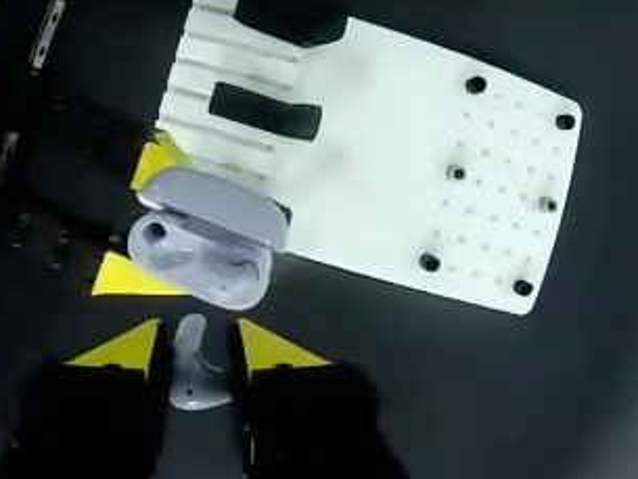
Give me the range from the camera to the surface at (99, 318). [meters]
The depth is 0.292 m.
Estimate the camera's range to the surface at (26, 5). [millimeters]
246 mm from the camera.
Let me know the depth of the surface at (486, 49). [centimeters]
About 27.9 cm from the camera.
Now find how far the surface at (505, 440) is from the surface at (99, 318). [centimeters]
I'd say 34.6 cm.
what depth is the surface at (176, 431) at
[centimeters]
About 31.3 cm.
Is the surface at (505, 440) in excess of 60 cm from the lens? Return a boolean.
False
